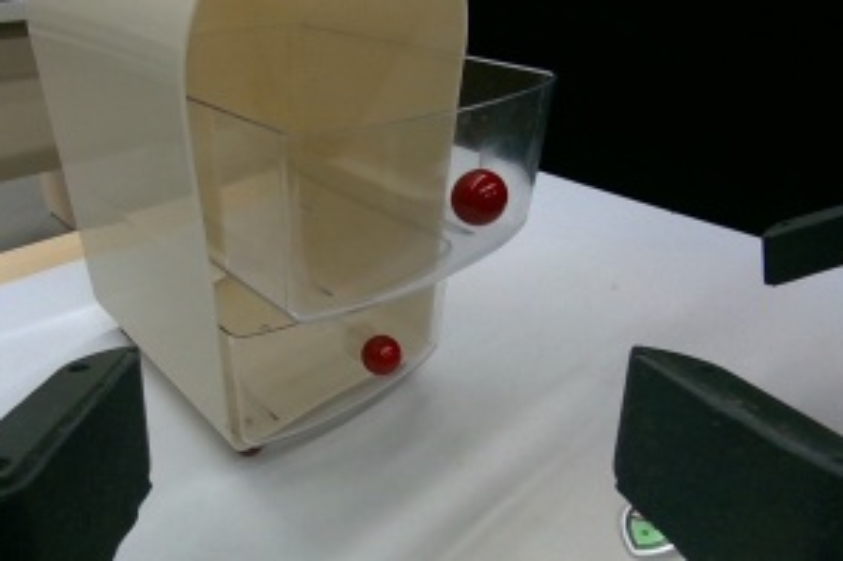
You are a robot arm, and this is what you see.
Tallying items from right to left across the image, does the red knob at column 480, row 187 get tallied before the small sticker at column 638, row 539?
no
From the viewpoint of someone looking out from the camera, is the small sticker at column 638, row 539 on their left or right?
right
